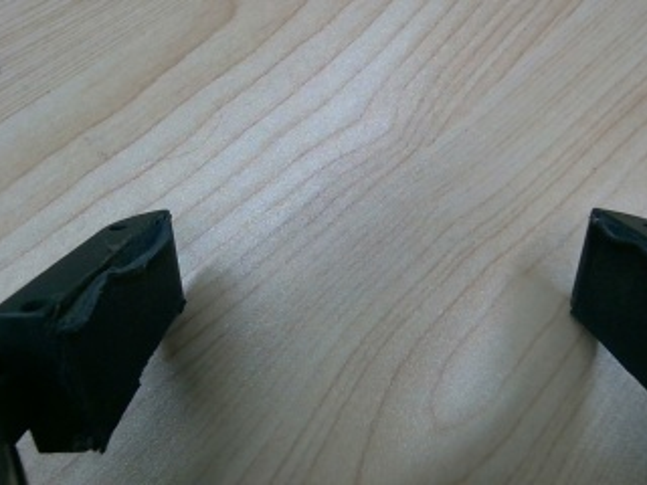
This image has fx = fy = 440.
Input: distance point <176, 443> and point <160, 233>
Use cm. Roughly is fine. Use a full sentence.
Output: The distance separating point <176, 443> and point <160, 233> is roughly 4 cm.
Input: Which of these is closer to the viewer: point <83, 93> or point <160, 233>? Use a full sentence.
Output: Of point <83, 93> and point <160, 233>, the lower depth value goes to point <160, 233>.
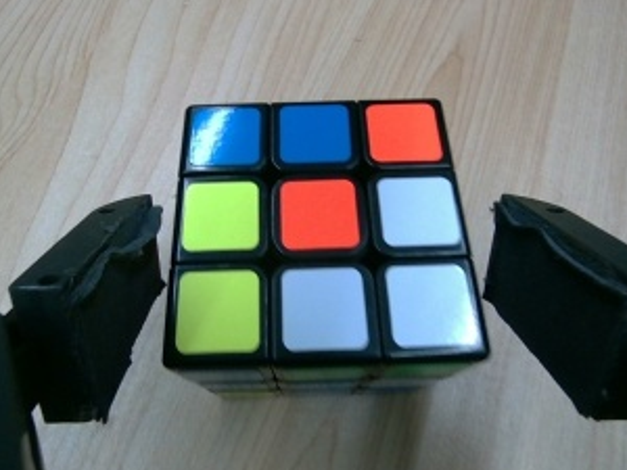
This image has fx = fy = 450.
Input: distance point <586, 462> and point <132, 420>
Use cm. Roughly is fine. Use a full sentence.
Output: The distance separating point <586, 462> and point <132, 420> is roughly 12 cm.
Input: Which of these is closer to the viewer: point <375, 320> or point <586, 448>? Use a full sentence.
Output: Of point <375, 320> and point <586, 448>, the lower depth value goes to point <375, 320>.
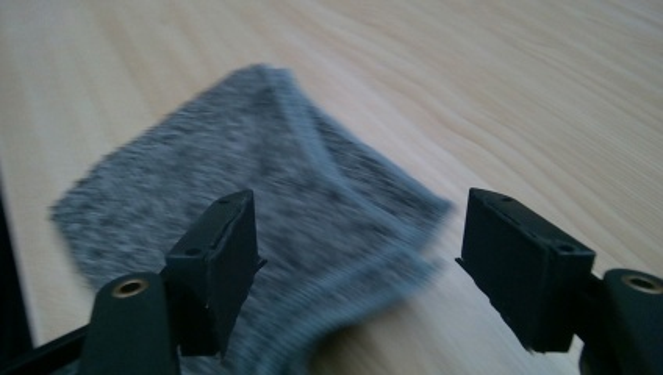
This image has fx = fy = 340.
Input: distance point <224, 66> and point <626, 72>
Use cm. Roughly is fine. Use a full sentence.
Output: The distance separating point <224, 66> and point <626, 72> is roughly 28 cm.
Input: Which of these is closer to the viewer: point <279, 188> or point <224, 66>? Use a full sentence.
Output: Of point <279, 188> and point <224, 66>, the lower depth value goes to point <279, 188>.
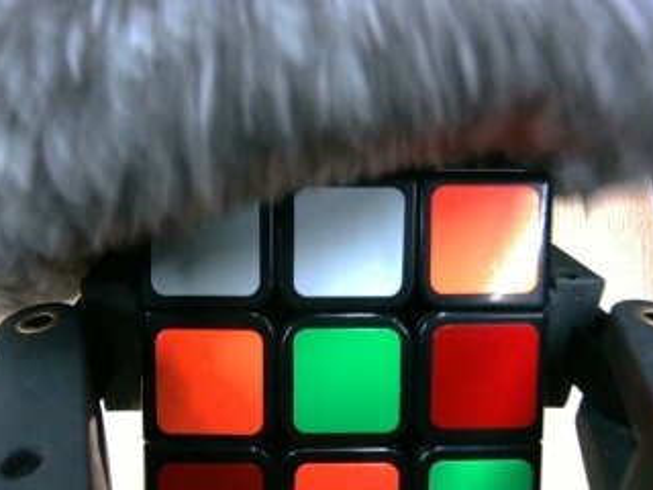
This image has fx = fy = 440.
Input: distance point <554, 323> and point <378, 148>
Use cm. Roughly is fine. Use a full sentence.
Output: The distance separating point <554, 323> and point <378, 148> is roughly 4 cm.
